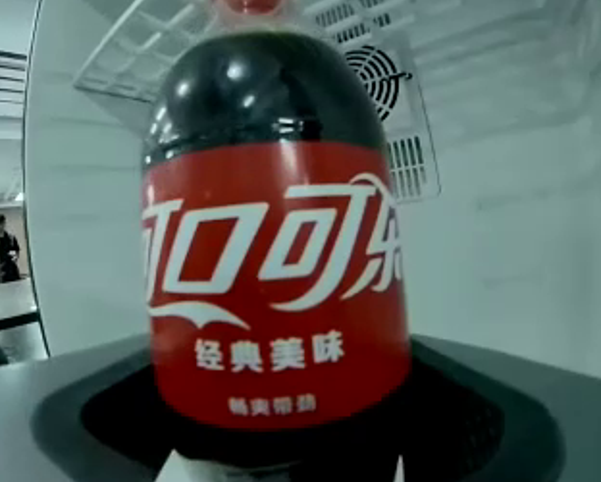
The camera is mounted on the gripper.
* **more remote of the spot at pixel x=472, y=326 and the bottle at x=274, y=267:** spot at pixel x=472, y=326
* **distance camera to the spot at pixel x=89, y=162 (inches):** 8.1
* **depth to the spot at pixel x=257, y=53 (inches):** 2.4
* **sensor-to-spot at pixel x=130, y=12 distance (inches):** 5.0
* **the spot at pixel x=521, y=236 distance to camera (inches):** 7.6
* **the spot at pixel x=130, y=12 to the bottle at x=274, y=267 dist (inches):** 7.3
